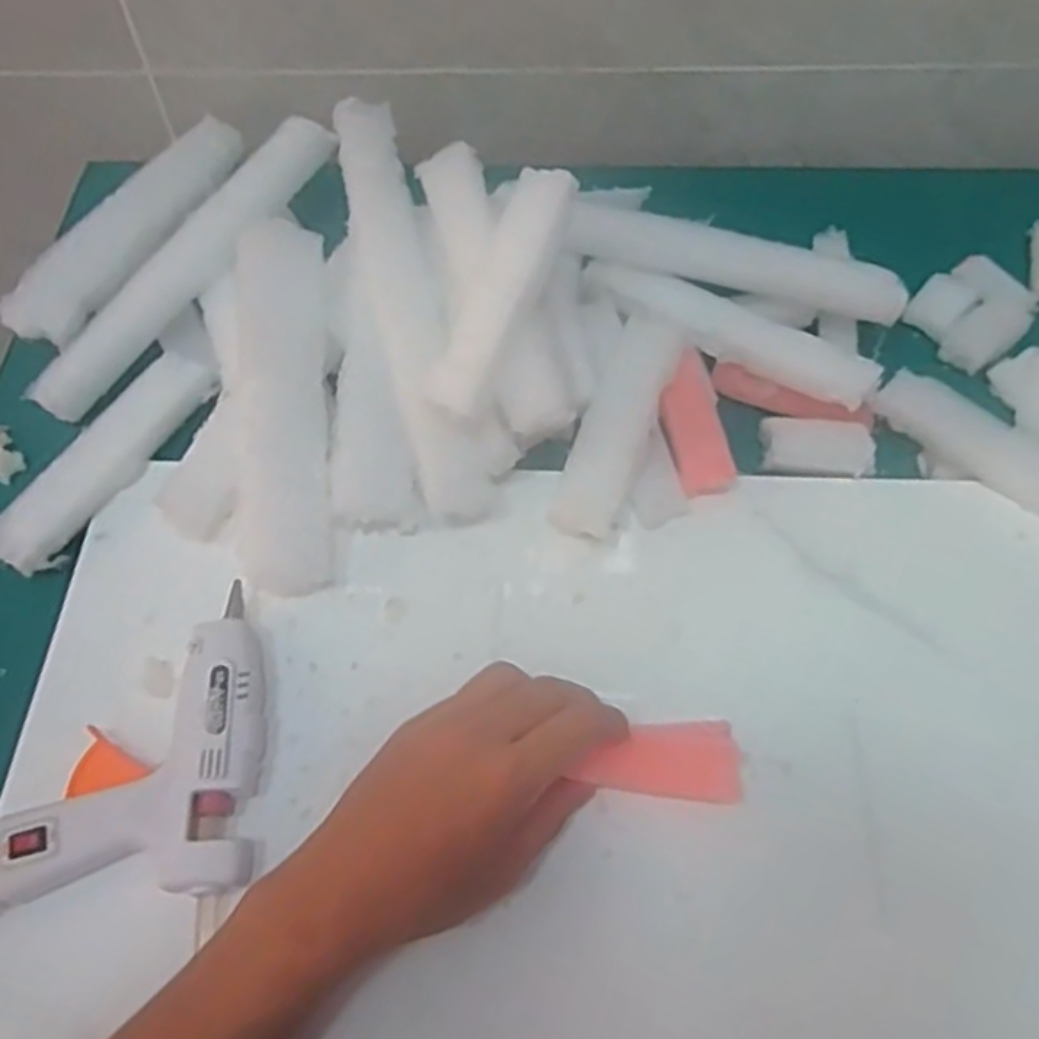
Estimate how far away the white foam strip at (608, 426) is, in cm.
48.7
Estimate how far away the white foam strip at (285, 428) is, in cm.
47.3
